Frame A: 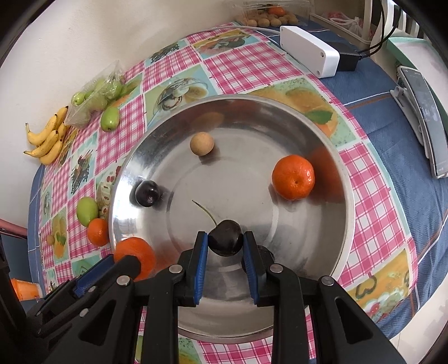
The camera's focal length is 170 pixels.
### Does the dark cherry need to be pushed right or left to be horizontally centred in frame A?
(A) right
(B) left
A

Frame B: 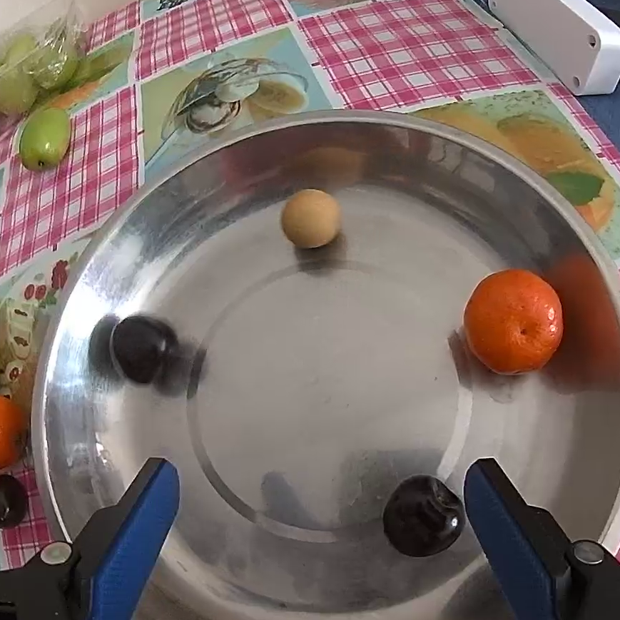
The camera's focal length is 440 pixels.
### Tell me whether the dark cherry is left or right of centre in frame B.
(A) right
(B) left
A

